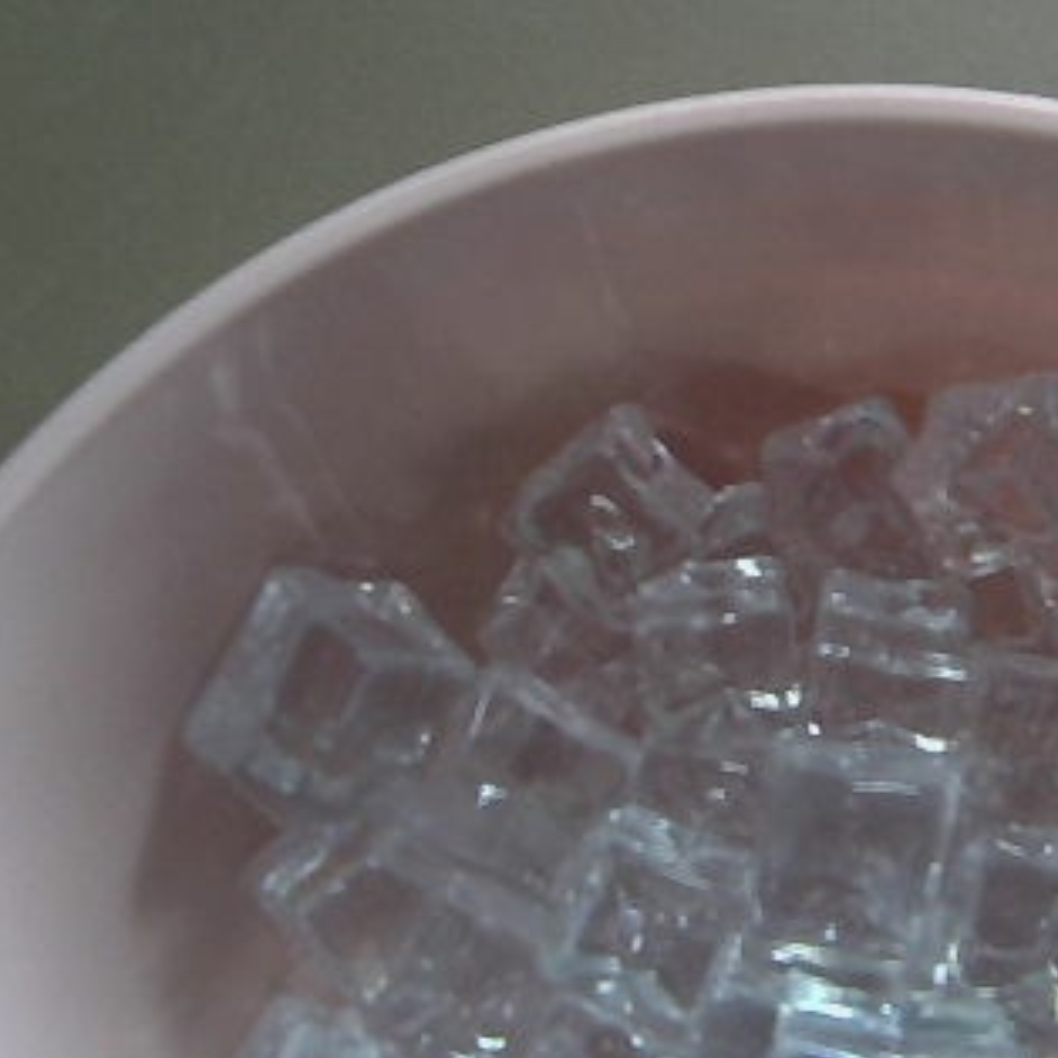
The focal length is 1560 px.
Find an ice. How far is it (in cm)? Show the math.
Position in the image: (328, 699)
Opposite edges: (268, 806), (394, 583)
Size in pixels = √((394 − 268)² + (806 − 583)²) = 256 px
Actual size ≈ 3.1 cm
Depth = focal length × actual size ÷ size in pixels = 1560 × 3.1 ÷ 256 = 18.9 cm
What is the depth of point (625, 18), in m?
0.243
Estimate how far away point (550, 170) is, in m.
0.140
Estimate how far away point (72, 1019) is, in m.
0.178
